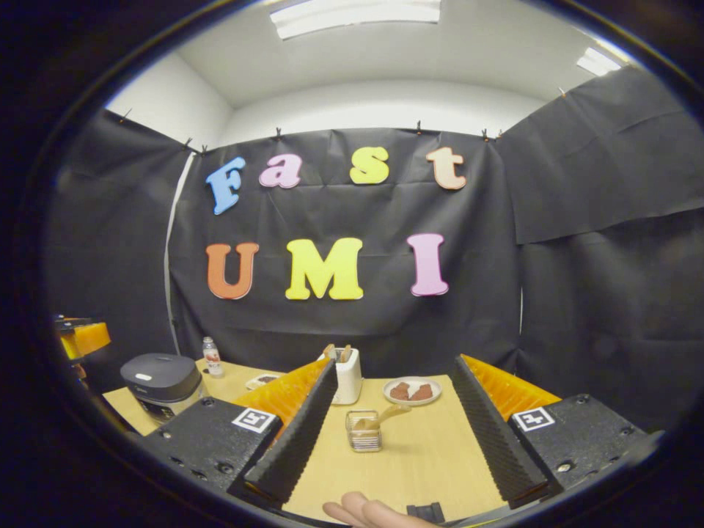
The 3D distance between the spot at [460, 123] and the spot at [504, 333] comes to 151 cm.
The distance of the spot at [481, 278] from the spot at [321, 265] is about 74 cm.
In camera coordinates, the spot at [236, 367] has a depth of 93 cm.
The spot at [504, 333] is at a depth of 88 cm.
